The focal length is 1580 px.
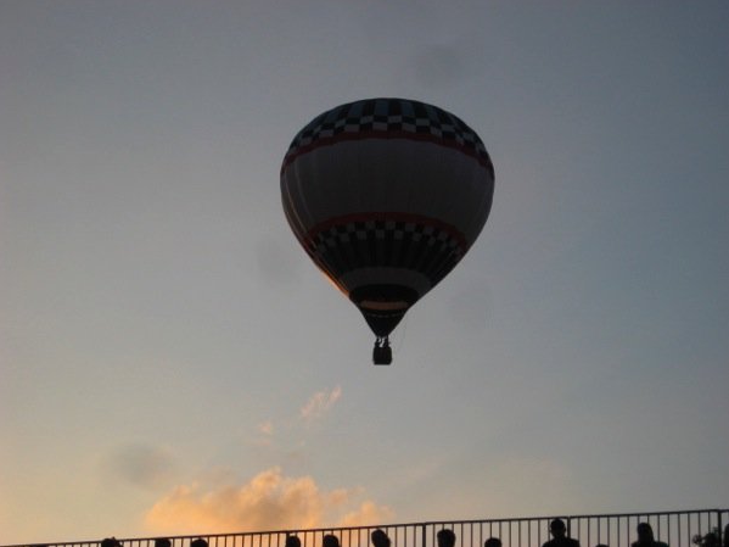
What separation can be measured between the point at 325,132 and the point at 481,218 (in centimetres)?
546

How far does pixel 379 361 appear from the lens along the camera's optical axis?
46437mm

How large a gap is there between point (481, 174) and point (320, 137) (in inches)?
195

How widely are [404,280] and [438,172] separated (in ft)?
10.9

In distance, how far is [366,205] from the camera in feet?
151

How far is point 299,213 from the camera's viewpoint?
154 ft

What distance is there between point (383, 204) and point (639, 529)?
22890 mm

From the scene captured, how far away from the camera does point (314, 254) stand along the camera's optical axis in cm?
4747

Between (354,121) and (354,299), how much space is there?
5254 mm

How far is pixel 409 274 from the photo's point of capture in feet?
152

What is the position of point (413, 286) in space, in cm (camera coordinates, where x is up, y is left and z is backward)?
(-40, -144, -4675)

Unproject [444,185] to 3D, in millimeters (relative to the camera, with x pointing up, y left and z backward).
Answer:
(2554, -2341, -46124)

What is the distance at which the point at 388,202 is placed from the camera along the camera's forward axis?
151ft

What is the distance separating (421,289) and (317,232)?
3560 millimetres

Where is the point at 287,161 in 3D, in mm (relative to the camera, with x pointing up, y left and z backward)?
(3385, 2318, -47845)

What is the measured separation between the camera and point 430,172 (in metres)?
45.9

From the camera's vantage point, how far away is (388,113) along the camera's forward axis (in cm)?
4653

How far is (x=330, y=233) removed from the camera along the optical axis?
4653 centimetres
